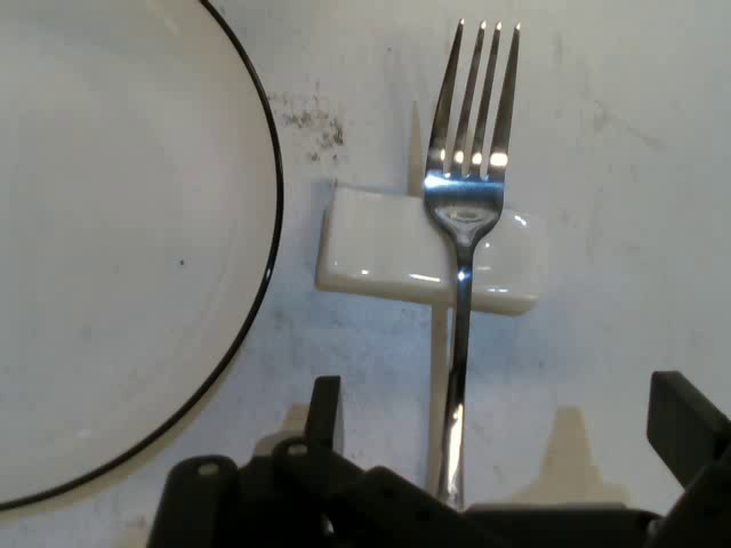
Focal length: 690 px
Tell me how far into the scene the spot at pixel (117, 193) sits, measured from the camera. 0.229 m
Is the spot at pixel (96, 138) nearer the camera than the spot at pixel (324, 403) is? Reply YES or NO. NO
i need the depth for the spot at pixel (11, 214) 0.225 m
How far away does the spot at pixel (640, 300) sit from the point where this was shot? 0.243 m
